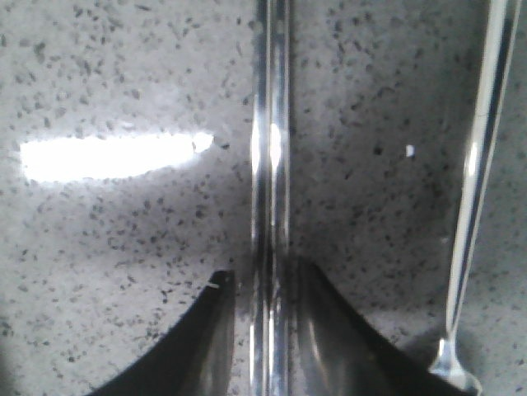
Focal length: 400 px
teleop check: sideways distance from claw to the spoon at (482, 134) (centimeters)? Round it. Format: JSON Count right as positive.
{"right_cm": 6}
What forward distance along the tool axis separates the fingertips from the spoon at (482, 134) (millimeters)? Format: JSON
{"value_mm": 16}
